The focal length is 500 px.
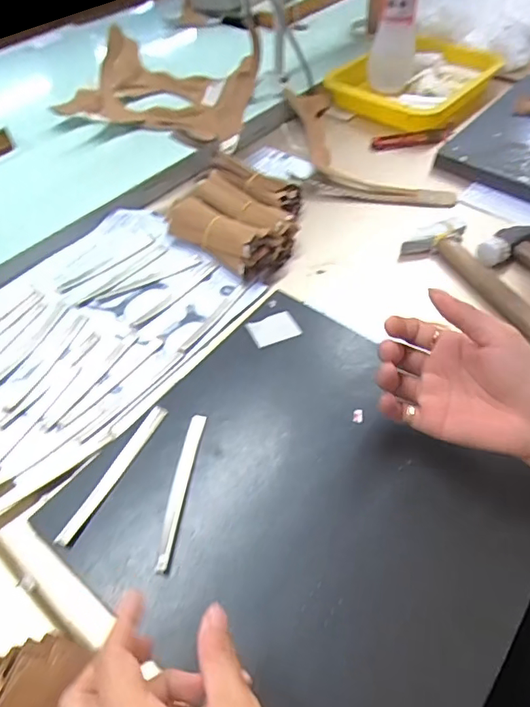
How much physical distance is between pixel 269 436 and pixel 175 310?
0.599 ft

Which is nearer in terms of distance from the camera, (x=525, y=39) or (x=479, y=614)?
(x=479, y=614)

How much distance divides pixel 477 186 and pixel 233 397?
0.440 metres

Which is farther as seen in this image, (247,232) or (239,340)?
(247,232)

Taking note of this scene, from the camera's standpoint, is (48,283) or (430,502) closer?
(430,502)

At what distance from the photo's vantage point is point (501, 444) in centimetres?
34.0

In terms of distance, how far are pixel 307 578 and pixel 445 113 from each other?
26.13 inches

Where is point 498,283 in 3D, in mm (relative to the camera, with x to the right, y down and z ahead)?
(241, -72, 518)

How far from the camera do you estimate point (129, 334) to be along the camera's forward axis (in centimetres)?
49.5

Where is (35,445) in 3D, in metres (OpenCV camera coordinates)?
(-0.194, 0.077, 0.423)

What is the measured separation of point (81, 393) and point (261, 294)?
8.07 inches

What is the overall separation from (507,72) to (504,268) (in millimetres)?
465

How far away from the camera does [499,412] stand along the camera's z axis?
0.338 meters

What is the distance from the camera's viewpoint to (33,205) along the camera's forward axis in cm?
70.6

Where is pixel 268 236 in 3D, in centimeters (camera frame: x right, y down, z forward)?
(0.4, -12.0, 51.7)

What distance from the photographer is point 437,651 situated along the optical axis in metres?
0.308

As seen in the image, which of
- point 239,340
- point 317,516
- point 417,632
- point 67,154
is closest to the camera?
point 417,632

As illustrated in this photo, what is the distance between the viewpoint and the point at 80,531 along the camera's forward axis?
1.178 feet

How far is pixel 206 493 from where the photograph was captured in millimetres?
377

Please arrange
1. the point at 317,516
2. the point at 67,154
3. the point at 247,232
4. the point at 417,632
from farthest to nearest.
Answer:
the point at 67,154, the point at 247,232, the point at 317,516, the point at 417,632

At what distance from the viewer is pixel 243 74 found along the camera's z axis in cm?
61.5

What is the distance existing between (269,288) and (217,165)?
0.645ft

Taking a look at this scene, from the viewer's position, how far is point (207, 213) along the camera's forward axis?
55.8 centimetres
